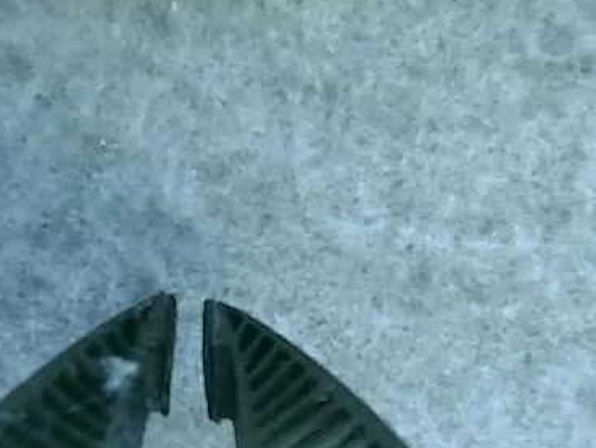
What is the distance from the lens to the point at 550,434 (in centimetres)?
14.5

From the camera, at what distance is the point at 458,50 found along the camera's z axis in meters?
0.145

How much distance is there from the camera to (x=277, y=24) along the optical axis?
0.138 m

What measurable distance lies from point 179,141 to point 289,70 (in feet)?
0.082

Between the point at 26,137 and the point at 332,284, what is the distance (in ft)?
0.206

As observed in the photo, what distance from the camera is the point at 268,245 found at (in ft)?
0.446

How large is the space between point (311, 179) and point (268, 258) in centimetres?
1.7

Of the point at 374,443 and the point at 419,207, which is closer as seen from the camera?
the point at 374,443

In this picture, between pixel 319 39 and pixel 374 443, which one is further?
pixel 319 39

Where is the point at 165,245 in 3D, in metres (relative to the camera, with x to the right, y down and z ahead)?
(-0.024, 0.004, 0.132)

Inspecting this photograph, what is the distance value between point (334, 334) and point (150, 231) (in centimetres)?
3.9

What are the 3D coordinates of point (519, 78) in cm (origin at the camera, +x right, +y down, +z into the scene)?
(4.4, -2.9, 14.7)

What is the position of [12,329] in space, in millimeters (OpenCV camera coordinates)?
(-51, 19, 127)

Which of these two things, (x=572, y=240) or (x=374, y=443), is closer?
(x=374, y=443)

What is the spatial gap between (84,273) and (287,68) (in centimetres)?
5.4

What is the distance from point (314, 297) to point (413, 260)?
0.020m

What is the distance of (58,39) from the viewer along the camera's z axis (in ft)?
0.427

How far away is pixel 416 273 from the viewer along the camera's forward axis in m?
0.141

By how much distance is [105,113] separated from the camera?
0.131m

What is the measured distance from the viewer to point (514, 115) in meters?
0.146

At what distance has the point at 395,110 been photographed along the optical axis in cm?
14.2
